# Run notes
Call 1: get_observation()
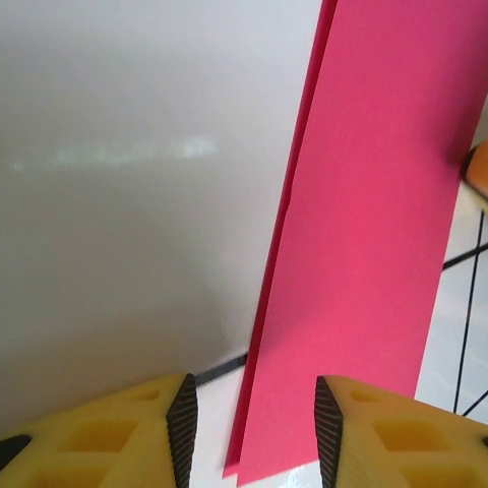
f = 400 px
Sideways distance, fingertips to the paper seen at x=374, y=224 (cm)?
3.9 cm right.

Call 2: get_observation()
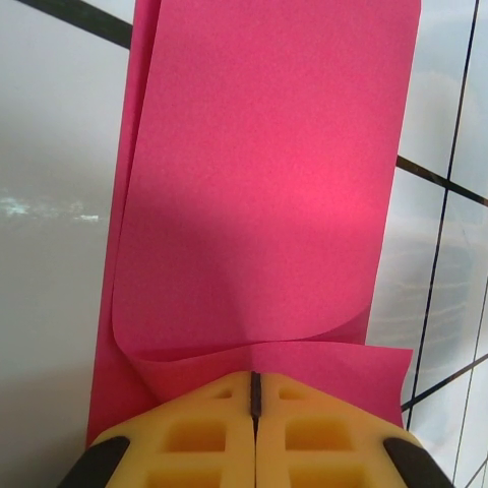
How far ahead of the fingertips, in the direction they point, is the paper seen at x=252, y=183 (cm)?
Around 1.8 cm.

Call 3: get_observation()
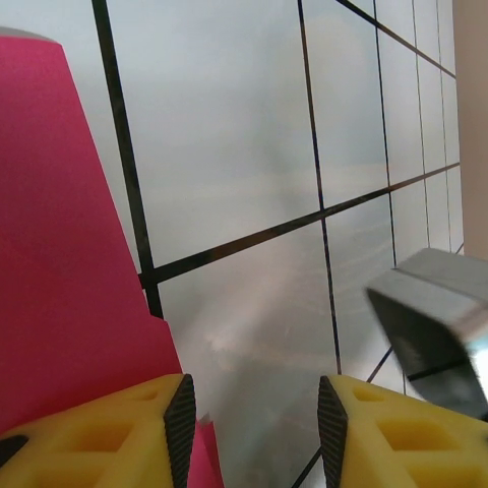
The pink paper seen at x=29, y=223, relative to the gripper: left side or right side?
Left.

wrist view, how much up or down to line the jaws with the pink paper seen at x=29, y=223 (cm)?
4.3 cm up.

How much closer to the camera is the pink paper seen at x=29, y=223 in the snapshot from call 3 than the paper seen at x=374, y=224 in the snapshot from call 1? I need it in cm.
5.6 cm.

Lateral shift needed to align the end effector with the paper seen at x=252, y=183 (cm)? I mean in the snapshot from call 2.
0.1 cm left.

